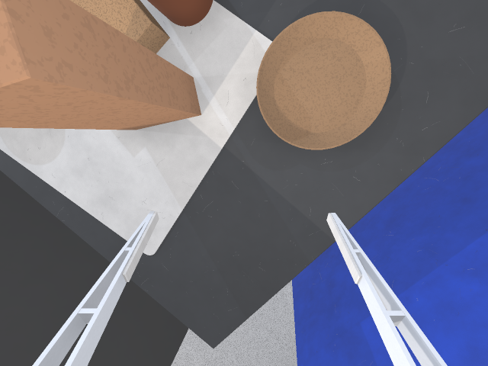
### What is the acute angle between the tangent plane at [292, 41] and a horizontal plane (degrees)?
33 degrees.

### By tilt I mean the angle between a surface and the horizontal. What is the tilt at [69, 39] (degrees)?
90 degrees.

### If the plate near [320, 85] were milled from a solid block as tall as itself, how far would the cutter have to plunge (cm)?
1.3cm.

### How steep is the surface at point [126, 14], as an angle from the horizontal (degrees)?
0 degrees.

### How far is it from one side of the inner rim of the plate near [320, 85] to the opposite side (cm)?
14.0cm.

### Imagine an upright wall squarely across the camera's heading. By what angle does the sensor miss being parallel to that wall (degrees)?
74 degrees.

